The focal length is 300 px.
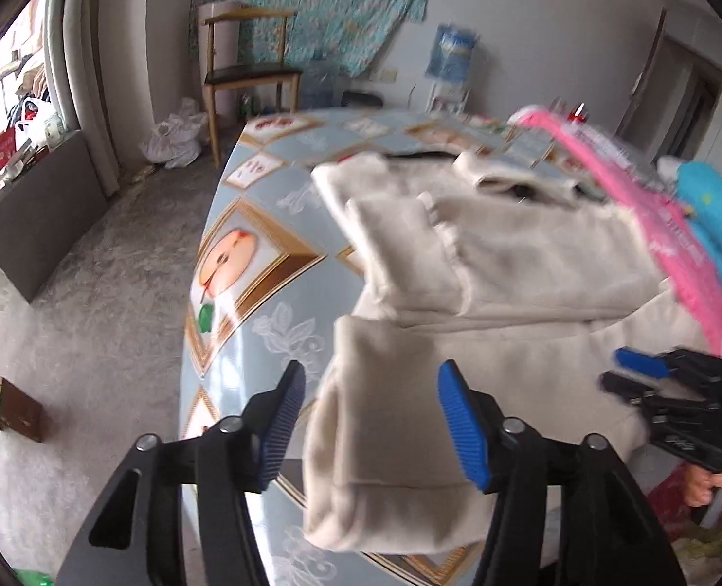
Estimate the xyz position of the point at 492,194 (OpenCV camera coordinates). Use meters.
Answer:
(0.155, -0.117, 0.319)

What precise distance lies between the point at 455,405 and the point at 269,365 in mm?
123

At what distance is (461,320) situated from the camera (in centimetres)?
19.6

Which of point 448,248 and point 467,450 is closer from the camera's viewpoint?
point 467,450

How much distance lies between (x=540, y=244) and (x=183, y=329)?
78.3 cm

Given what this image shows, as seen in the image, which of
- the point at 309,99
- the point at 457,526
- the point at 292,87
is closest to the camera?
the point at 457,526

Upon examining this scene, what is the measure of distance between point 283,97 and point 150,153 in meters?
0.833

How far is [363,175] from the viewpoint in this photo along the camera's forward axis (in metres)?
0.285

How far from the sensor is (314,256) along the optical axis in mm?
235

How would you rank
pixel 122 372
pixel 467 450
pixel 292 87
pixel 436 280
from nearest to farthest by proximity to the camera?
pixel 467 450
pixel 436 280
pixel 122 372
pixel 292 87

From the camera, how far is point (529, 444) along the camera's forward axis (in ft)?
0.207

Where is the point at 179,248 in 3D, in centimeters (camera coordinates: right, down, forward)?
(-59.0, -14.5, 84.2)

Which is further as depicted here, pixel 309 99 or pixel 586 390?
pixel 309 99

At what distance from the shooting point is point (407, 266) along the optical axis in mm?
207

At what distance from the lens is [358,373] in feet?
0.462

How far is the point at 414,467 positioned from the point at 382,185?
24.8 centimetres

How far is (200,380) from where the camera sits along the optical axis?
18.5cm

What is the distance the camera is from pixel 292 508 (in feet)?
0.410

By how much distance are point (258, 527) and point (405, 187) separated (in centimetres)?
30.6

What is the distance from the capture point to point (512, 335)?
7.73 inches

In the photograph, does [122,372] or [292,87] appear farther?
[292,87]

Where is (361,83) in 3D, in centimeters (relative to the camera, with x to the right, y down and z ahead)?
(-0.4, -132.8, 156.5)

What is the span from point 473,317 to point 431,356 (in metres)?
0.048
